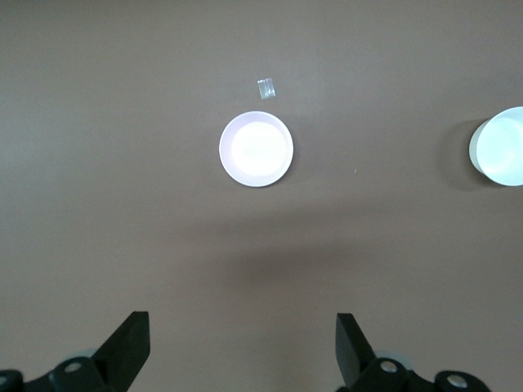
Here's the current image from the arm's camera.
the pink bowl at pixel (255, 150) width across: 12 cm
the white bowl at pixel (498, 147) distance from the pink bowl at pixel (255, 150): 40 cm
